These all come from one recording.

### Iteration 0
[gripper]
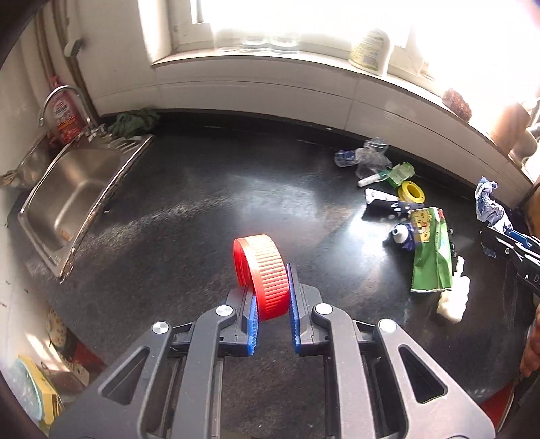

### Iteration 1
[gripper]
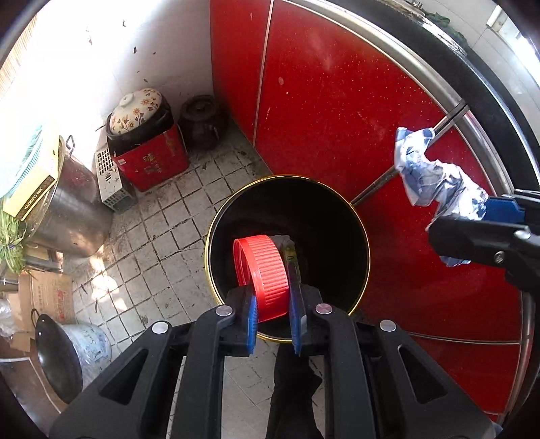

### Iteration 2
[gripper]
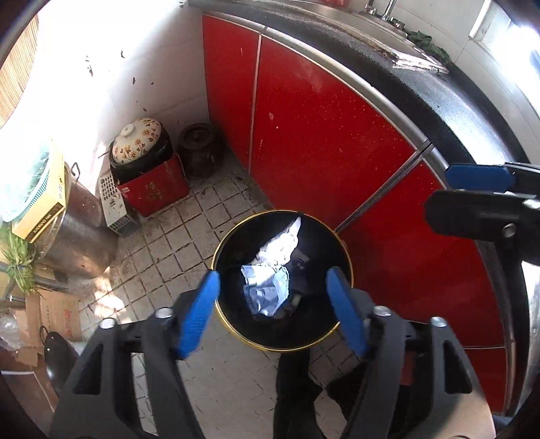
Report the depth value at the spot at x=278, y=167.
0.589 metres
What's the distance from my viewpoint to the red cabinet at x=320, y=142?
0.380 metres
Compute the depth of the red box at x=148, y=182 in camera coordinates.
0.673 metres
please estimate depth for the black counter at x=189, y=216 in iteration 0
0.307 metres
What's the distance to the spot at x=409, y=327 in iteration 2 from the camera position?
0.063 metres
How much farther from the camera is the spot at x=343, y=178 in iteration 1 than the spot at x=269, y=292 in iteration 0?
0.317 metres
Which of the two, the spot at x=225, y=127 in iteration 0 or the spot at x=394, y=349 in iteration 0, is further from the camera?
the spot at x=225, y=127 in iteration 0
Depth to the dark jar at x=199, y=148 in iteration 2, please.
0.775 metres
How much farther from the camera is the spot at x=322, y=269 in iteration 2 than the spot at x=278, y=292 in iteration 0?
0.349 metres
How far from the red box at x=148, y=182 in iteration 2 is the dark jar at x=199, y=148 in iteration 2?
0.246 metres
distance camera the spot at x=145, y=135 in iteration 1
0.554 metres
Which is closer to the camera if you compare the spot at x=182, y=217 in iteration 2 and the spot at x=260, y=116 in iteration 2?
the spot at x=260, y=116 in iteration 2
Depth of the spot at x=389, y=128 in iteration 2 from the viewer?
0.235 metres
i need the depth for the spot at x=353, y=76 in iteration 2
0.226 metres
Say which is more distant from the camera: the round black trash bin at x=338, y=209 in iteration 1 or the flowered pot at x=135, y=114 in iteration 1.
the flowered pot
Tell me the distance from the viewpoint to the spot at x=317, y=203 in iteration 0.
0.328 metres
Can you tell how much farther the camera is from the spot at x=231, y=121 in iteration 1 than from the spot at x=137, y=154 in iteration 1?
0.296 metres
